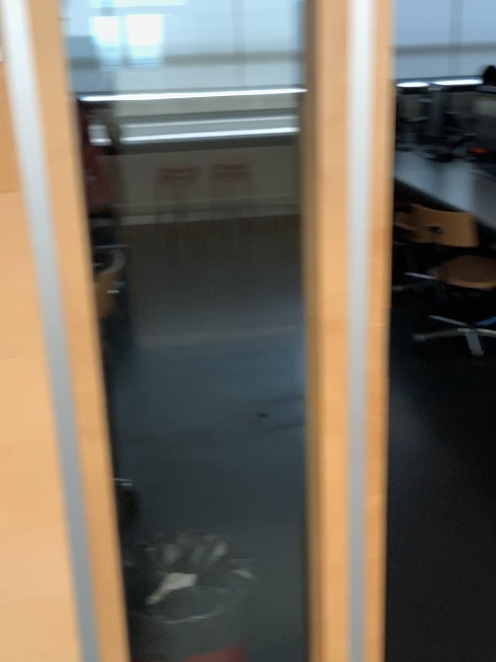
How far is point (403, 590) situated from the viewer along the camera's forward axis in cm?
254

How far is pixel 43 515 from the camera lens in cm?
160

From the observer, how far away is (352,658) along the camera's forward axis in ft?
7.36

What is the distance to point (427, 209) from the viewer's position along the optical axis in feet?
13.9

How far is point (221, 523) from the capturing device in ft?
9.60

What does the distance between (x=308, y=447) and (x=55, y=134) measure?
2.51 ft

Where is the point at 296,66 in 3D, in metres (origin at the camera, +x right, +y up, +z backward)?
(0.08, 0.45, -1.46)

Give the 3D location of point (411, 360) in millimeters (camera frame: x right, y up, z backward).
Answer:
(816, -148, -4243)

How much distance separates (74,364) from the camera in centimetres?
154

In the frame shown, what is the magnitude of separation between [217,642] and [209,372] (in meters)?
2.03

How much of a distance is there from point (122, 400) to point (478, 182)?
2.13m

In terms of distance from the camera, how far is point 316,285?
1.58m

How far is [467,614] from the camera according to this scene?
2.43 meters

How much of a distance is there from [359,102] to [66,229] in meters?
0.56

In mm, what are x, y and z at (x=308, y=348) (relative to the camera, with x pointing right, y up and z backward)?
(117, -34, -1651)

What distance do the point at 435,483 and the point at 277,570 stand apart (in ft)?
2.66

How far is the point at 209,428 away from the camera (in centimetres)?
362
